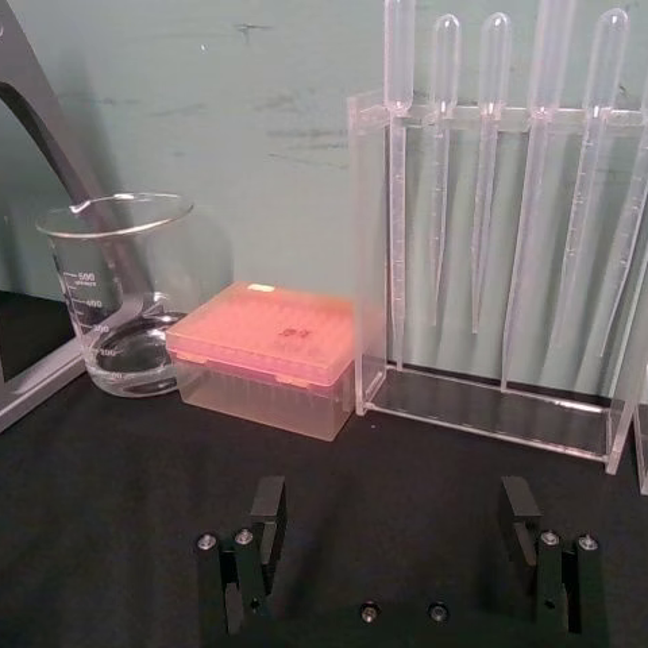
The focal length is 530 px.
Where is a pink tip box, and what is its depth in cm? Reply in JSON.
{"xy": [261, 354], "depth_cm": 31.0}
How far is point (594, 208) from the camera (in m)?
0.293
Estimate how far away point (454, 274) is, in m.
0.343
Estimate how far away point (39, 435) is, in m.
0.325
